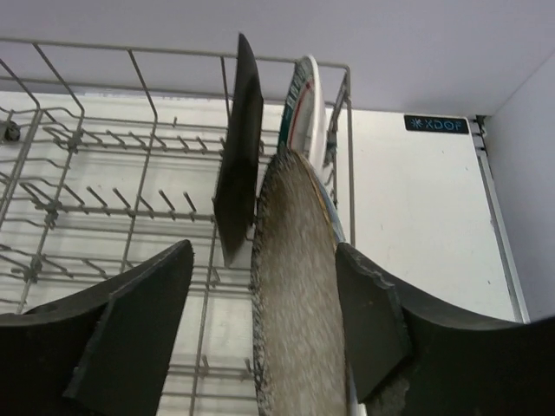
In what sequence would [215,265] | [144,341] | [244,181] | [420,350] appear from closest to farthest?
[420,350] < [144,341] < [244,181] < [215,265]

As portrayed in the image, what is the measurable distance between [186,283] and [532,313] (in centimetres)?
53.8

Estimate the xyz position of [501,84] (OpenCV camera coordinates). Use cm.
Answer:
(35.3, -20.3, 53.0)

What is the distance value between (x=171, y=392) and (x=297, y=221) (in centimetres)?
28.4

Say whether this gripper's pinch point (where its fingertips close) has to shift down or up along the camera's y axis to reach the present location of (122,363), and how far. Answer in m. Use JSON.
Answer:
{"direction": "down", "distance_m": 0.020}

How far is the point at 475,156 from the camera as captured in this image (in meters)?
0.558

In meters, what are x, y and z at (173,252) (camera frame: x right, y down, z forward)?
(-0.039, 0.015, 0.125)

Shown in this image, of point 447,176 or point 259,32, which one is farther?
point 447,176

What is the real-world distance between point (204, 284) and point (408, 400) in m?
0.402

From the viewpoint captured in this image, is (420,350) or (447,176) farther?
(447,176)

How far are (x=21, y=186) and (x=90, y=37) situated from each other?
9.34 inches

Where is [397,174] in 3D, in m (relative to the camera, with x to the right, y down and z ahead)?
(0.189, -0.061, 0.536)

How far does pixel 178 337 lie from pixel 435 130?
0.516 m

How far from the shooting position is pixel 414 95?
55.9cm

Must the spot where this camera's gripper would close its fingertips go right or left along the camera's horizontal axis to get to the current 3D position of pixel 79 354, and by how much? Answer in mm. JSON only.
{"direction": "left", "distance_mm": 32}

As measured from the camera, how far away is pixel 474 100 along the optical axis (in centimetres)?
56.3

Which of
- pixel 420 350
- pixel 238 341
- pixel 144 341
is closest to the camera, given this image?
pixel 420 350

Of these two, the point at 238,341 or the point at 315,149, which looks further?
the point at 238,341

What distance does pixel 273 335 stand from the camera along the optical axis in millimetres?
344

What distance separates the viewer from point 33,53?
49.8cm

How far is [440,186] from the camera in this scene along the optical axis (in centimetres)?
53.1

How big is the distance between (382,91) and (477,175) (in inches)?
8.04

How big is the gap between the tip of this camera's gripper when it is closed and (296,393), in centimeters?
18.4

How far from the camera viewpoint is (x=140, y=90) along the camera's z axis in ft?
1.774

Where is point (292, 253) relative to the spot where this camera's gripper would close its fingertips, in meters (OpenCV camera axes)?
(0.019, 0.018, 0.143)

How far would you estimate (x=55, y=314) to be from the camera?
70mm

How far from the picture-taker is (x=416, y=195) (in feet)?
1.715
